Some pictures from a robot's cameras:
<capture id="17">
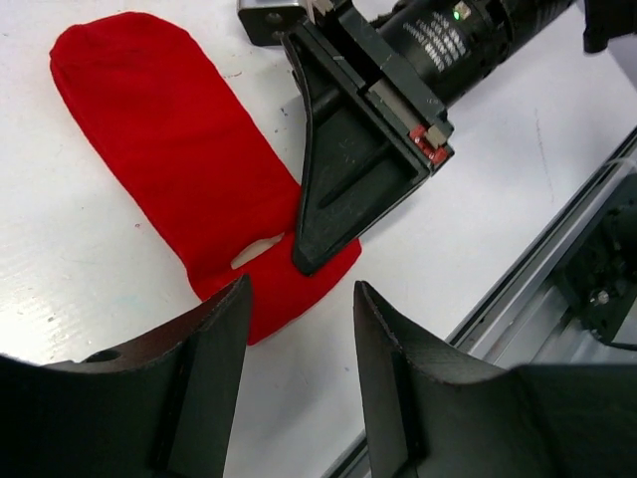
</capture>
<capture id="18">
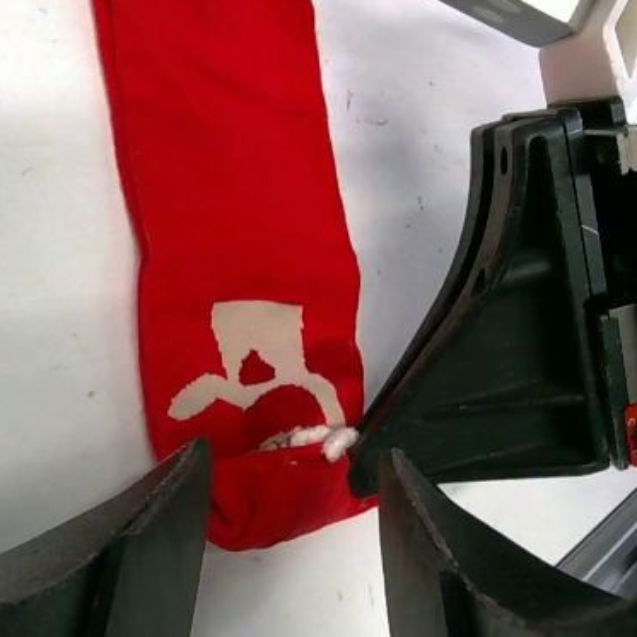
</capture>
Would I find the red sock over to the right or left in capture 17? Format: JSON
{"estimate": "left"}
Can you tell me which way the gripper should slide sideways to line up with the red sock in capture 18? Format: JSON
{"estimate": "left"}
